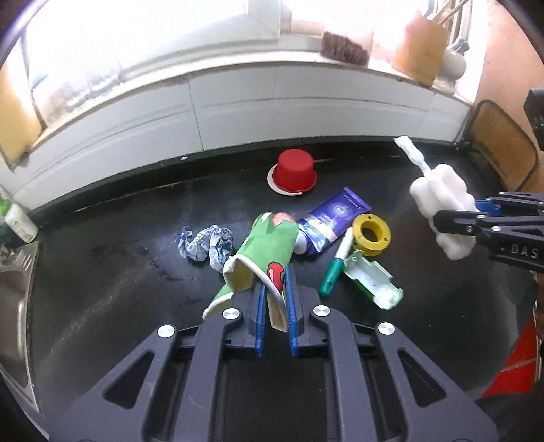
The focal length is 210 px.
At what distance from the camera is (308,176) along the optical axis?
0.293 metres

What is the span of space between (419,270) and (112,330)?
421 mm

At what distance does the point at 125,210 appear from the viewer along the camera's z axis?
0.944ft

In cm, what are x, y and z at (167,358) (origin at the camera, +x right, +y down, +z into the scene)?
(-3.6, 4.6, 5.2)

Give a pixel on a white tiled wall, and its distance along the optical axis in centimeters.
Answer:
(237, 101), 25.3 centimeters

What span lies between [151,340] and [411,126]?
0.499 metres

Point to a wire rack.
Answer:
[503, 143]

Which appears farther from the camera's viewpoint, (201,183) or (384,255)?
(201,183)

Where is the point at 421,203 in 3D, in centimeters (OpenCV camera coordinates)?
(12.4, -1.5, 14.2)

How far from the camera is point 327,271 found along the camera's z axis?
239 millimetres

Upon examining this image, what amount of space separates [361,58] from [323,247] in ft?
0.954

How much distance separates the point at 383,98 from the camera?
10.99 inches

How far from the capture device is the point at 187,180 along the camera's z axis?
1.057 feet

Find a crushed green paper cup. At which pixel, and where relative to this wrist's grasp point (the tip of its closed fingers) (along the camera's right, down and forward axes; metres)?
[261,251], offset (-0.006, -0.016, -0.002)

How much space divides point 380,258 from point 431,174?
0.468ft

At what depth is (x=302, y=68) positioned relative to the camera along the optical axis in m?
0.227

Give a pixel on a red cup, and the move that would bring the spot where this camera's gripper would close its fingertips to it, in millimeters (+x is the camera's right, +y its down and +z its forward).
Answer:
(294, 171), offset (30, -102, 150)

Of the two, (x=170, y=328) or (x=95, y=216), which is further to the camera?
(x=95, y=216)

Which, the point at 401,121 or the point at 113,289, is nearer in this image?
the point at 113,289

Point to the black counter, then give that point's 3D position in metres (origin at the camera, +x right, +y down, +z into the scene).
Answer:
(119,272), at (-0.214, 0.072, 0.227)

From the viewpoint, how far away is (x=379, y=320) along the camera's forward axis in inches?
7.95

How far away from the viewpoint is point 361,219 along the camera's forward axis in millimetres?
261

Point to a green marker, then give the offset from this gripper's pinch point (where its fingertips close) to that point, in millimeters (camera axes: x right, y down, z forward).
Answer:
[335,268], offset (72, 20, 97)
